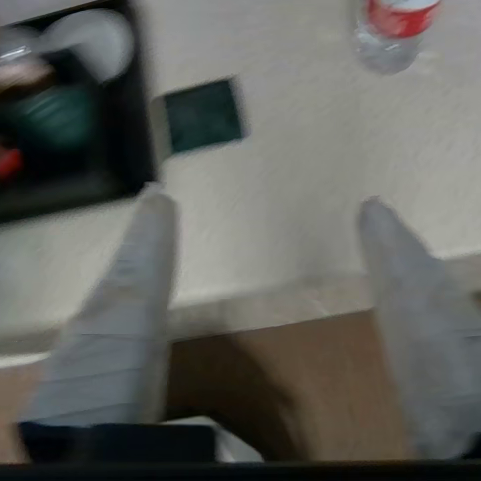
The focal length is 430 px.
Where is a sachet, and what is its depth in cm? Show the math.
Position in the image: (203, 115)
Opposite edges: (167, 123), (240, 107)
Span in the image = sqrt((240 - 167)^2 + (123 - 107)^2) = 75 px
True span: about 7.7 cm
Distance from the camera = focal length * true span / span in the image = 430 * 7.7 / 75 = 44.1 cm
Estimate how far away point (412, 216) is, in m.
0.388
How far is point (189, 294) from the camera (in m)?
0.407
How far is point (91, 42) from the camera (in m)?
0.444
